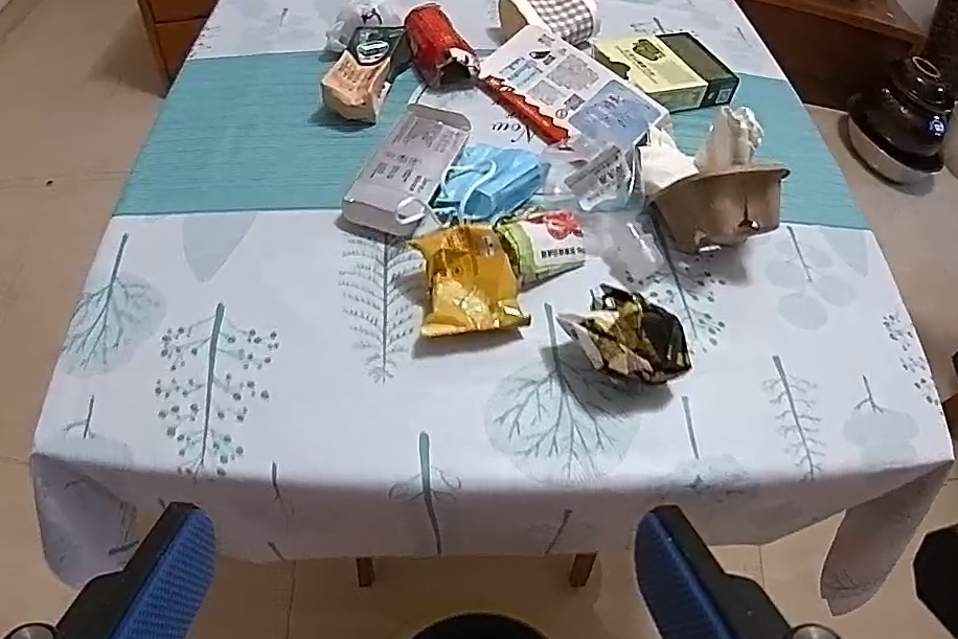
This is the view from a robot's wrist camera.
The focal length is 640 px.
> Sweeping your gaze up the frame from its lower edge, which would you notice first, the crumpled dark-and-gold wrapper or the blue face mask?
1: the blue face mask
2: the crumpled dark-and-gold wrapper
2
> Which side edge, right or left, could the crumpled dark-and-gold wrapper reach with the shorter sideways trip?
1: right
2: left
1
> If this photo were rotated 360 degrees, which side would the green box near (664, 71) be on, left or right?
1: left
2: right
2
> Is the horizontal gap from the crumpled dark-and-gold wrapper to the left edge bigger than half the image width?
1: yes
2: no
1
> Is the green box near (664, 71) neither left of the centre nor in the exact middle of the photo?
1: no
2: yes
2
